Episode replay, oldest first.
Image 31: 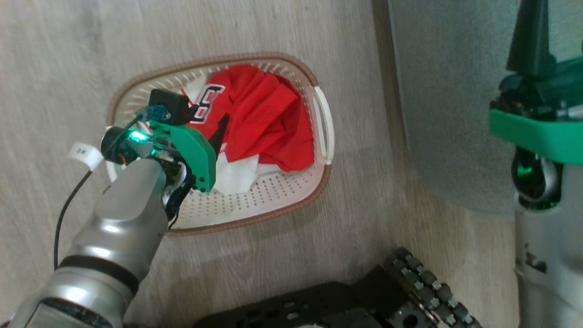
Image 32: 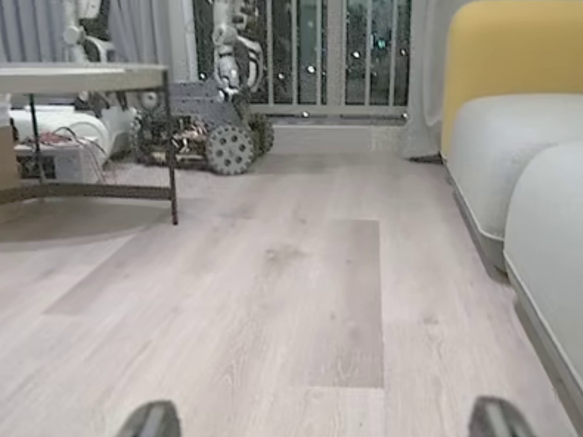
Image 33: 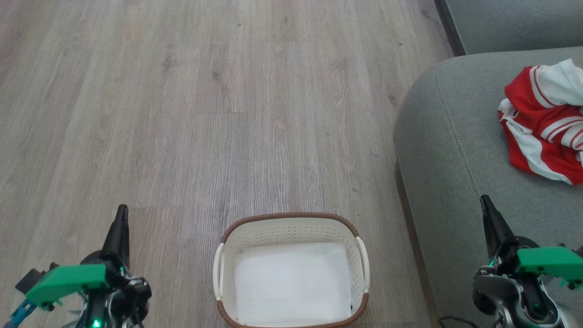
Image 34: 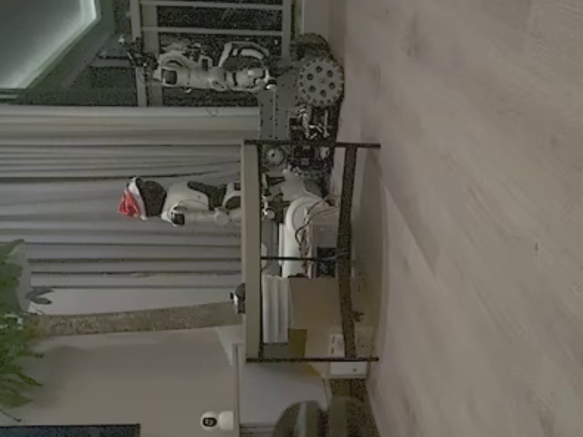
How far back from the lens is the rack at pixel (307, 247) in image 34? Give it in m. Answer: Around 3.15 meters
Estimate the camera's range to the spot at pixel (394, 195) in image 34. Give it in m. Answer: Around 2.30 meters
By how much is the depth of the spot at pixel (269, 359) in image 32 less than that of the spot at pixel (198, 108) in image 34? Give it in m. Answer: 2.66 meters
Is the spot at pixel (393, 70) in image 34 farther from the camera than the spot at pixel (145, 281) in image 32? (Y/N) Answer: Y
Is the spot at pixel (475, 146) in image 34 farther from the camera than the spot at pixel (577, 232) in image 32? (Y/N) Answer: Y
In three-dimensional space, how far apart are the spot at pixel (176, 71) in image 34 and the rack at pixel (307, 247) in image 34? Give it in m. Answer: Around 1.03 meters
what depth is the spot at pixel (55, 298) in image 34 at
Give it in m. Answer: Around 3.78 meters
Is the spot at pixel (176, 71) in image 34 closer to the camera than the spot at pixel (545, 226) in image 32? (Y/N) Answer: N
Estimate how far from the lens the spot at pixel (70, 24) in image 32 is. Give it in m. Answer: Around 3.33 meters
